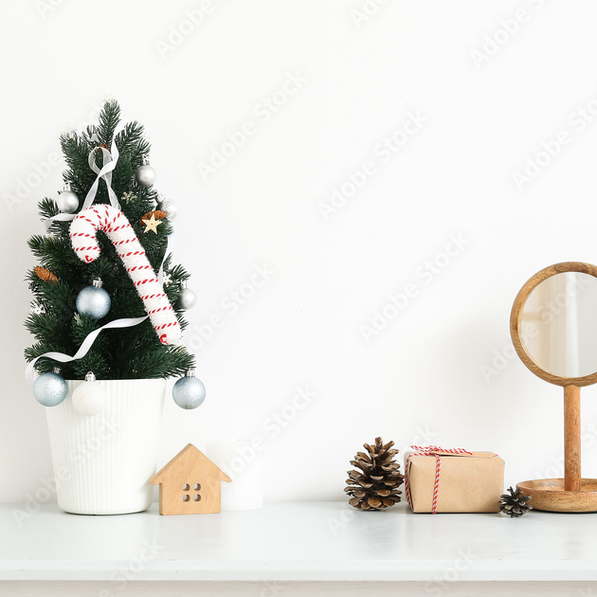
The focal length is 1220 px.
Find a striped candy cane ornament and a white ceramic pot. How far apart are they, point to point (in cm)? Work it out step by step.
Striped candy cane ornament: pixel (130, 262), depth ≈ 153.5 cm
White ceramic pot: pixel (108, 448), depth ≈ 153.3 cm
Gap across the image ≈ 23.5 cm
Depth gap = 153.5 - 153.3 = 0.2 cm
Distance = √(gap across the image² + depth gap²) = √(23.5² + 0.2²) = 23.5 cm
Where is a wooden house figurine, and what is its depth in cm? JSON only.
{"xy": [189, 484], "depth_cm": 155.7}
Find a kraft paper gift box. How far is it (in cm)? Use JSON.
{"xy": [454, 480], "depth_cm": 155.7}
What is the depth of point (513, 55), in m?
1.71
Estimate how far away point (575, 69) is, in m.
1.71
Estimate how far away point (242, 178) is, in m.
1.70
